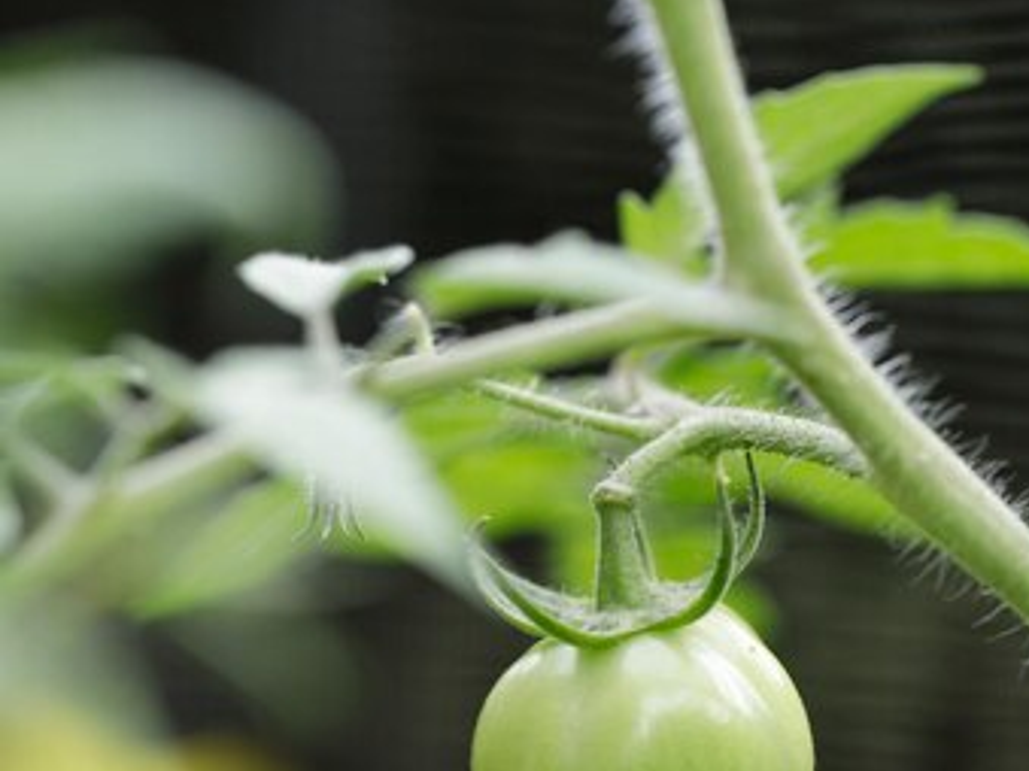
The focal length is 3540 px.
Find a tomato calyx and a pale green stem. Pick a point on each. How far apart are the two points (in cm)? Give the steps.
Tomato calyx: at (626, 575), depth ≈ 35.9 cm
Pale green stem: at (736, 438), depth ≈ 33.8 cm
Offset in the image plane ≈ 1.6 cm
Depth offset = 35.9 - 33.8 = 2.1 cm
Total distance = sqrt(offset in the image plane^2 + depth offset^2) = sqrt(1.6^2 + 2.1^2) = 2.6 cm
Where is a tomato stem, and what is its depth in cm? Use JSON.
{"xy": [623, 553], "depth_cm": 35.9}
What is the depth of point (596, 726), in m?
0.34
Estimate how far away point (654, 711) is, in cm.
34.4
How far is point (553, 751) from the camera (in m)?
0.34
